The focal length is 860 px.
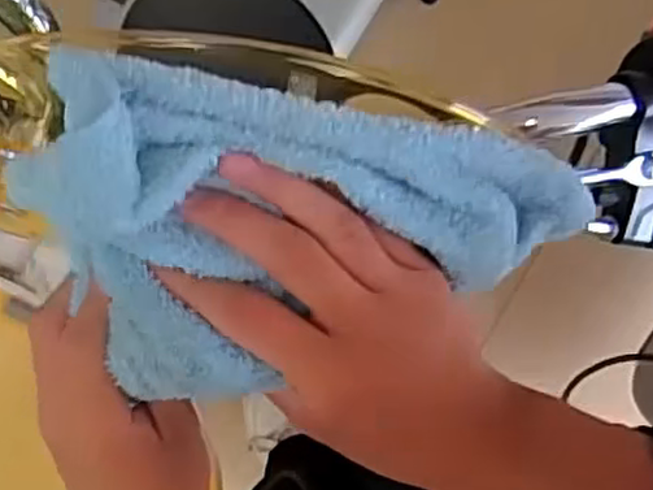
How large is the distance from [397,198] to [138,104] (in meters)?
0.092

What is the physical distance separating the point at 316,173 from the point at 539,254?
119.2cm

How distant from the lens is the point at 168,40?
0.351 metres

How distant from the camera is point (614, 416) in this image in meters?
1.193

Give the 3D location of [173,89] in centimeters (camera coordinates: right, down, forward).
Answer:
(-4.8, -4.9, 26.6)

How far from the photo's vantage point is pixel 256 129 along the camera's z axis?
0.901 ft

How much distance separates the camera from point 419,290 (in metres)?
0.320

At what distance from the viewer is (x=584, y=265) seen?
1.395 metres

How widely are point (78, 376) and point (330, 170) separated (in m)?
0.128

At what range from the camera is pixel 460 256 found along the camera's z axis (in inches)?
12.51

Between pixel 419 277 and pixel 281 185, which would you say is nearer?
pixel 281 185

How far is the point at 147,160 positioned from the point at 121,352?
78 mm

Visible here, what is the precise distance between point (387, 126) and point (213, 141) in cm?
5.6

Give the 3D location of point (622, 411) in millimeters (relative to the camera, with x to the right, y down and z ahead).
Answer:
(390, 224, 1188)

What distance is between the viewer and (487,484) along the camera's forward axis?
33.1 centimetres

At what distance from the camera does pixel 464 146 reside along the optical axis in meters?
0.292

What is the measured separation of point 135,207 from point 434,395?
0.452ft

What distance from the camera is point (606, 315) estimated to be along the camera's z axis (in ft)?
4.533

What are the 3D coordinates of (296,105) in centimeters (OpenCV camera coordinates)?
(-1.0, -4.3, 27.2)
